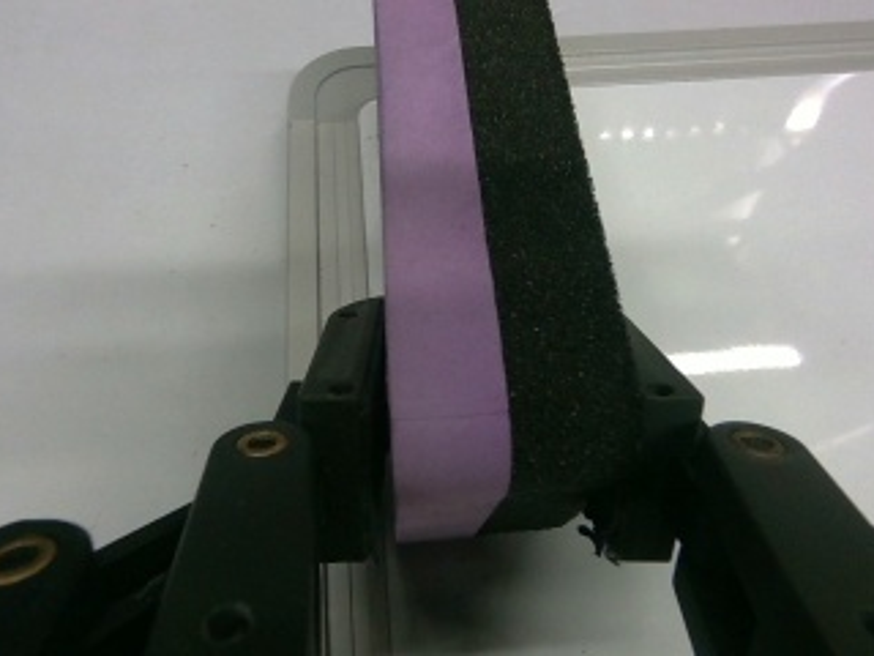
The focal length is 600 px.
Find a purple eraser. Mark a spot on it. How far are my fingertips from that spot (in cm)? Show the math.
Where the fingertips would meet: pixel (468, 367), depth ≈ 11.4 cm
Purple eraser: pixel (443, 356), depth ≈ 5.9 cm
Forward = object depth − fingertip depth = 5.9 − 11.4 = -5.5 cm
Right of the fingertips ≈ -0.7 cm
Down from the fingertips ≈ -0.5 cm
Total distance = √(forward² + right² + down²) = √((-5.5)² + (-0.7)² + (-0.5)²) = 5.6 cm
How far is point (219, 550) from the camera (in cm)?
5.5
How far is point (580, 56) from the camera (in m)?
0.16
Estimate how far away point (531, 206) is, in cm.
6.8
